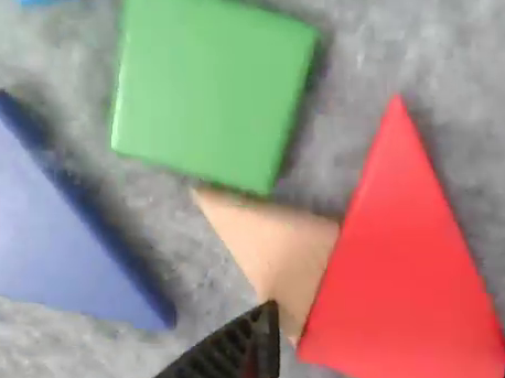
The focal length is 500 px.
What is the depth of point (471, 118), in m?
0.106
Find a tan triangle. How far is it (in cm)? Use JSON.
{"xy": [279, 245], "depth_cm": 11.6}
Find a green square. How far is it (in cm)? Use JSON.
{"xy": [215, 66], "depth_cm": 9.5}
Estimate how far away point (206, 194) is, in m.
0.113
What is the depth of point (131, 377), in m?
0.141
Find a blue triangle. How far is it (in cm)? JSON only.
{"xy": [46, 250], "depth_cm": 11.4}
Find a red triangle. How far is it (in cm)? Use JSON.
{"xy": [404, 320], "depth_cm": 11.7}
